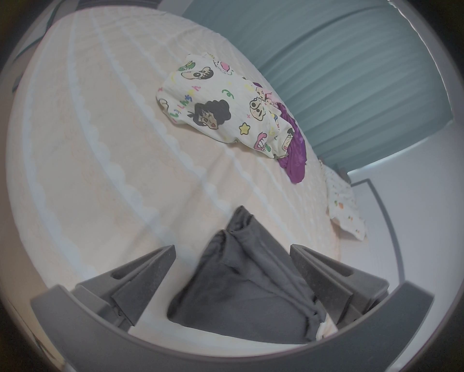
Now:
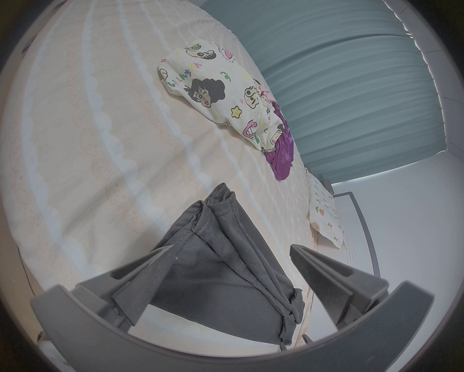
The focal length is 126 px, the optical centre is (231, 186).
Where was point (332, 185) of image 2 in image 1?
[348, 174]
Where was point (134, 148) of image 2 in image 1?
[151, 194]
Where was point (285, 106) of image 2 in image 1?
[289, 100]
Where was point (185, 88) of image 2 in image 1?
[188, 114]
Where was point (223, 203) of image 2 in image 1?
[245, 231]
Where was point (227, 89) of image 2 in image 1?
[232, 108]
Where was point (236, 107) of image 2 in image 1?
[244, 124]
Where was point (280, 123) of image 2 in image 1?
[290, 127]
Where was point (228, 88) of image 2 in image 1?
[232, 106]
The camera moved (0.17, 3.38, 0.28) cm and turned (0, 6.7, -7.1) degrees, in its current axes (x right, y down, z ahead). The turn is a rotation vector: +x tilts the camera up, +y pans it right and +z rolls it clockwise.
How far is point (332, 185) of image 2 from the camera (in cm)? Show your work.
Match in image 1: (348, 174)
Lens distortion: too large to triangulate
Estimated depth: about 138.4 cm
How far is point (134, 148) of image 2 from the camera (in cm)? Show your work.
Match in image 1: (151, 194)
Lens distortion: too large to triangulate
Estimated depth: about 10.1 cm
